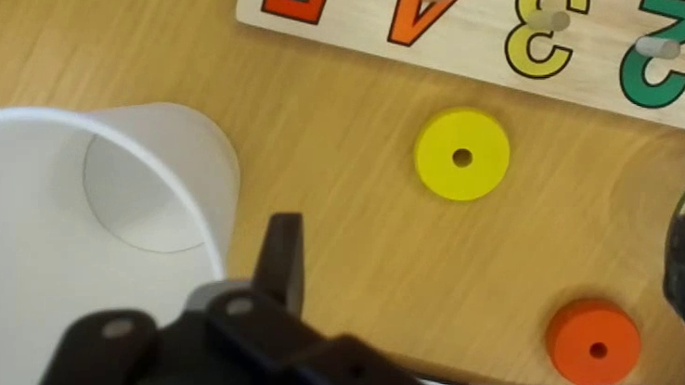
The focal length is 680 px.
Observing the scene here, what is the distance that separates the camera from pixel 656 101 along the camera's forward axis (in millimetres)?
251

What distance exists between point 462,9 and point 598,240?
0.367ft

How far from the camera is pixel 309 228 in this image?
11.02 inches

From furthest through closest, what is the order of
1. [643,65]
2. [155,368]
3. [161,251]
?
[161,251] → [643,65] → [155,368]

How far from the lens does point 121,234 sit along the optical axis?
0.275 meters

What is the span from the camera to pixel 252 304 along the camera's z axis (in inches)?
4.60

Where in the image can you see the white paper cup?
[15, 243]

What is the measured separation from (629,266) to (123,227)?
206 mm

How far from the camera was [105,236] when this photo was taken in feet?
0.891

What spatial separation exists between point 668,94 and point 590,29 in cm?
3.9

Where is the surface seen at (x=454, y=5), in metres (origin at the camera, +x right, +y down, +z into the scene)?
(0.041, -0.068, 0.242)

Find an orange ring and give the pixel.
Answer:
(570, 345)

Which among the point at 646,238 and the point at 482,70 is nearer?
the point at 482,70

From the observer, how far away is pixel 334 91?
26.4 cm

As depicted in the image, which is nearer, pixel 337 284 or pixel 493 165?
pixel 493 165

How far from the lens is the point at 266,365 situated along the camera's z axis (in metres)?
0.100

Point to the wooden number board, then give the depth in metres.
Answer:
[493,24], 0.244 metres

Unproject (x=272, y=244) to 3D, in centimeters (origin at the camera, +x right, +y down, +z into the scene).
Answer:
(-1.4, 1.0, 13.9)

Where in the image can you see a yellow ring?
(436, 158)

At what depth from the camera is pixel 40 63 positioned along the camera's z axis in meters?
0.264
